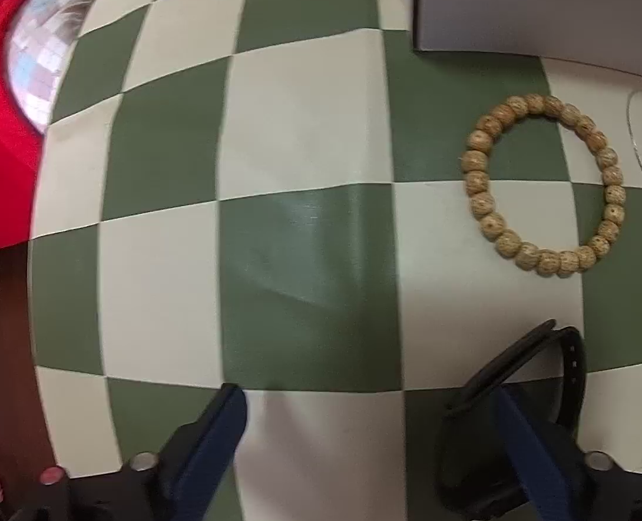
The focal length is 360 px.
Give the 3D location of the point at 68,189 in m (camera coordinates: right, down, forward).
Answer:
(-0.154, -0.045, 0.176)

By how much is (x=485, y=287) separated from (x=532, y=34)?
0.371 feet

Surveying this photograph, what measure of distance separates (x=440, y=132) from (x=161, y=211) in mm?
128

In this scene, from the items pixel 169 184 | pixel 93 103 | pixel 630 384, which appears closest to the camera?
pixel 630 384

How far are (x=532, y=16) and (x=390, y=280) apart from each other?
0.410 feet

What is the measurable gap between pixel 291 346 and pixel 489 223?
8.9cm

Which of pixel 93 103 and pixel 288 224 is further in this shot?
pixel 93 103

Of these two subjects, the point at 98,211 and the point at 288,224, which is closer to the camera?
the point at 288,224

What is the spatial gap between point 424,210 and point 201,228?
9.3 cm

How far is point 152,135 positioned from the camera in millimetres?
164

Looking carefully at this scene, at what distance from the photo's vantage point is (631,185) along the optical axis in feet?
0.373

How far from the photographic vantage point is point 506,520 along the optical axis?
0.110m

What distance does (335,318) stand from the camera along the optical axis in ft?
0.445

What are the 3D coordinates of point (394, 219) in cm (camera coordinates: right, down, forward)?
(2.8, -1.6, 13.5)

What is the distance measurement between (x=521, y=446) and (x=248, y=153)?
5.84 inches

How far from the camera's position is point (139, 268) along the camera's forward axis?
157 mm

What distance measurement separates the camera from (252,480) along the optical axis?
0.446 feet

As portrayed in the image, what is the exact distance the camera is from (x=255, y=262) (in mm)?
145

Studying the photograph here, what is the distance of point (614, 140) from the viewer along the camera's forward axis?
4.60 inches

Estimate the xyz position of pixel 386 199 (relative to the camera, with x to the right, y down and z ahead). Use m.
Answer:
(0.025, -0.023, 0.136)

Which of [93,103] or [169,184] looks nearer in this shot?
[169,184]

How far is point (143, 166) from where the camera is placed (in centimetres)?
16.3

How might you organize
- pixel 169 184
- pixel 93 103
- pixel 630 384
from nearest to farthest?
1. pixel 630 384
2. pixel 169 184
3. pixel 93 103
